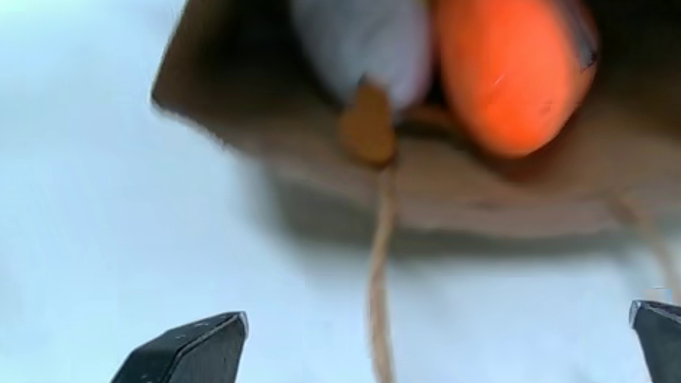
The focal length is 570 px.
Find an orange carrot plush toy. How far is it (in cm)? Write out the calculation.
Location: (515, 26)
Edges: (439, 54), (596, 35)
Apparent span = √((596 − 439)² + (54 − 35)²) = 158 px
True span ≈ 4.9 cm
Distance from the camera = focal length × true span ÷ apparent span = 570 × 4.9 ÷ 158 = 17.7 cm
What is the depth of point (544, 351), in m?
0.158
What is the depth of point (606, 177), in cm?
17.4
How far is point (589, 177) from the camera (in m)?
0.175
